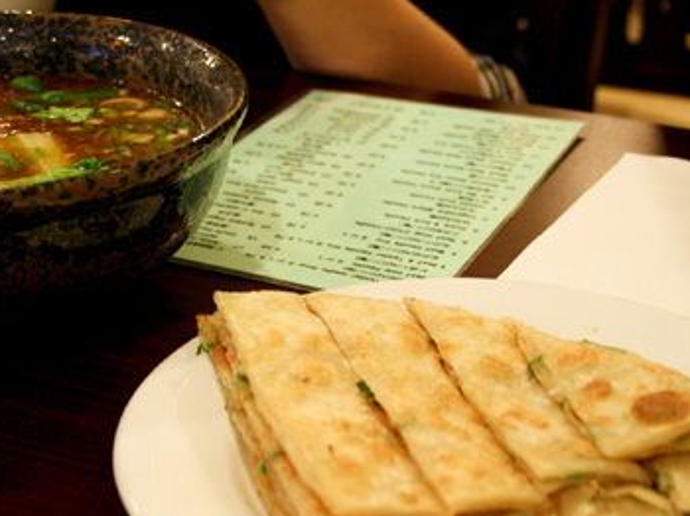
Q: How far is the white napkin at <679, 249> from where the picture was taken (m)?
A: 0.645 metres
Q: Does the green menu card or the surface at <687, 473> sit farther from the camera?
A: The green menu card
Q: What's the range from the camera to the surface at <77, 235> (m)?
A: 0.535 metres
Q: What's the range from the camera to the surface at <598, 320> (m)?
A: 0.549 metres
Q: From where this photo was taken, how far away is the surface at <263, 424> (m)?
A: 0.483 metres
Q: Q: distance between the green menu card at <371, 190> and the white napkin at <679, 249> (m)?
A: 0.141 metres
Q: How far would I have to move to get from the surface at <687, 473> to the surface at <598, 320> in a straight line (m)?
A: 0.106 metres
